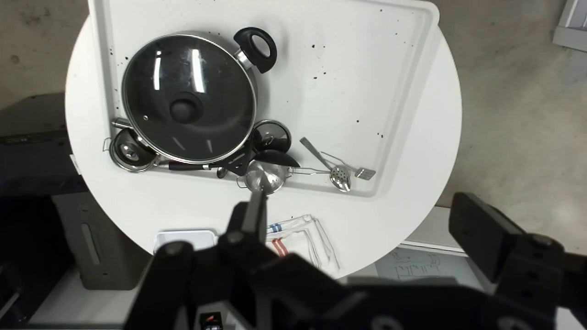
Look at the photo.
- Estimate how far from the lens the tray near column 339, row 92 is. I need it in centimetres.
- 71.8 cm.
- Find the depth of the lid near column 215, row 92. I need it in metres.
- 0.654 m.
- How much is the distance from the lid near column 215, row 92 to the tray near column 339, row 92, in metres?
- 0.258 m.
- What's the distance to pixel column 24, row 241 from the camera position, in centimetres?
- 119.3 cm.
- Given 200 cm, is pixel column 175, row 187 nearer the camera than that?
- Yes.
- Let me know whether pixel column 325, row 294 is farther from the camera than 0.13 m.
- No.
